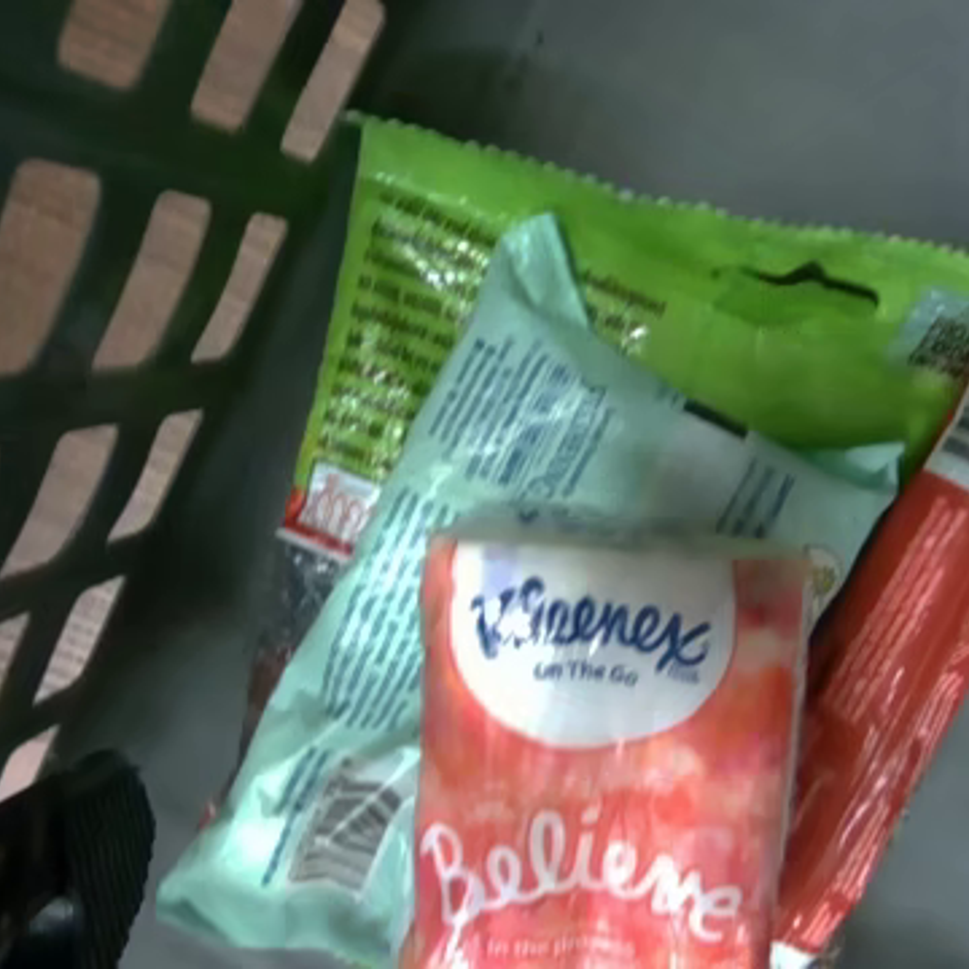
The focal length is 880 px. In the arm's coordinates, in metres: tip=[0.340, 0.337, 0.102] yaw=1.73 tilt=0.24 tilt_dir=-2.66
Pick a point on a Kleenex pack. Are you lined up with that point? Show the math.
Kleenex pack: at (615, 755)
Spot straight below the gripper: (587, 743)
Gap right in the picture ≈ 0.003 m
Gap up in the picture ≈ 0.000 m
Picture right, in the arm's axes = (cos(yaw), sin(yaw)) = (cos(1.73), sin(1.73)) = (-0.159, 0.987)
Picture up, in the arm's axes = (-sin(yaw), cos(yaw)) = (-0.987, -0.159)
Move = gap right × picture right + gap up × picture up = 0.003 × (-0.159, 0.987) + 0.000 × (-0.987, -0.159) = (0.000, 0.003) m
Target = tip + move = (0.340, 0.337) + (0.000, 0.003) = (0.340, 0.340) m
Length of the move = √(0.000² + 0.003²) = 0.003 m
Lined up (within 0.02 m)? 0.003 < 0.02, so yes
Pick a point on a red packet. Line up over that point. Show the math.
Red packet: at (938, 593)
Spot straight below the gripper: (587, 743)
Gap right in the picture ≈ 0.054 m
Gap up in the picture ≈ 0.007 m
Picture right, in the arm's axes = (cos(yaw), sin(yaw)) = (cos(1.73), sin(1.73)) = (-0.159, 0.987)
Picture up, in the arm's axes = (-sin(yaw), cos(yaw)) = (-0.987, -0.159)
Move = gap right × picture right + gap up × picture up = 0.054 × (-0.159, 0.987) + 0.007 × (-0.987, -0.159) = (-0.015, 0.052) m
Target = tip + move = (0.340, 0.337) + (-0.015, 0.052) = (0.325, 0.389) m
Length of the move = √((-0.015)² + 0.052²) = 0.054 m
Lined up already (within 0.02 m)? 0.054 ≥ 0.02, so no
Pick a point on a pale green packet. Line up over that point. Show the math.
Pale green packet: at (510, 458)
Spot straight below the gripper: (587, 743)
Gap right in the picture ≈ -0.016 m
Gap up in the picture ≈ 0.028 m
Picture right, in the arm's axes = (cos(yaw), sin(yaw)) = (cos(1.73), sin(1.73)) = (-0.159, 0.987)
Picture up, in the arm's axes = (-sin(yaw), cos(yaw)) = (-0.987, -0.159)
Move = gap right × picture right + gap up × picture up = -0.016 × (-0.159, 0.987) + 0.028 × (-0.987, -0.159) = (-0.025, -0.020) m
Target = tip + move = (0.340, 0.337) + (-0.025, -0.020) = (0.315, 0.317) m
Length of the move = √((-0.025)² + (-0.020)²) = 0.032 m
Lined up already (within 0.02 m)? 0.032 ≥ 0.02, so no
